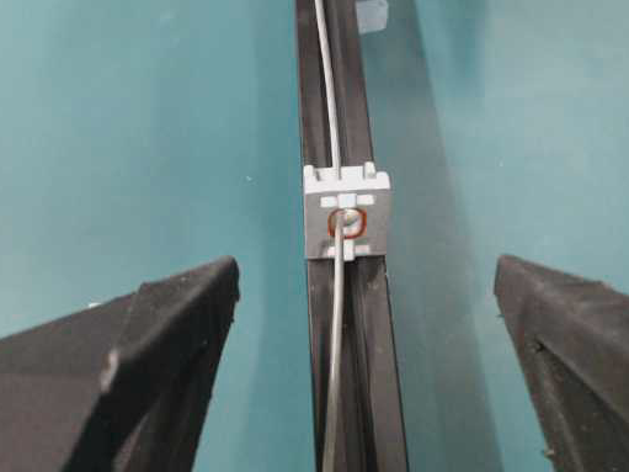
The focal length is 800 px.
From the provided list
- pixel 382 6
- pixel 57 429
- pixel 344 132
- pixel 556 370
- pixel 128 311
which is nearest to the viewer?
pixel 57 429

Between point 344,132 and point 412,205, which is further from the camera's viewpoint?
point 412,205

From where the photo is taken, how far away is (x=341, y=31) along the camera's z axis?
25.0 cm

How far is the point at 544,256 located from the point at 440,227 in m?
0.033

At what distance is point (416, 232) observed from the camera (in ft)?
0.810

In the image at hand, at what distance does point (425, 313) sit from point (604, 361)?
13.1 cm

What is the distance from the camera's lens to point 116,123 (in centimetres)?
27.6

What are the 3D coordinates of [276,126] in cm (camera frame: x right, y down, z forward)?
(-1.3, -3.7, 27.3)

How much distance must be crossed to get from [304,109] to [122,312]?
13.1 cm

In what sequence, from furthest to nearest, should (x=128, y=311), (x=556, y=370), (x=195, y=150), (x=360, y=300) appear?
1. (x=195, y=150)
2. (x=360, y=300)
3. (x=556, y=370)
4. (x=128, y=311)

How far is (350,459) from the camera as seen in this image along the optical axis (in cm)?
16.8

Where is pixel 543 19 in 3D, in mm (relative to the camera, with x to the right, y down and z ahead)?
(87, -82, 304)

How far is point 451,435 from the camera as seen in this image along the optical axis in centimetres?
20.8

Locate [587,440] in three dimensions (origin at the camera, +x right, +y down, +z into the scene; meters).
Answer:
(0.041, 0.031, 0.120)

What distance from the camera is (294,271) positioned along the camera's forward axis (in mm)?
239

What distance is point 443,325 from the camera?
0.746 feet

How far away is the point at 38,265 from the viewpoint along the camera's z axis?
242 mm

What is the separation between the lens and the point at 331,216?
0.182 m

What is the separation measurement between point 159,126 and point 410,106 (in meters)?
0.087

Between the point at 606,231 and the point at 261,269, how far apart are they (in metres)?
0.106

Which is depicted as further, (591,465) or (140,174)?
(140,174)
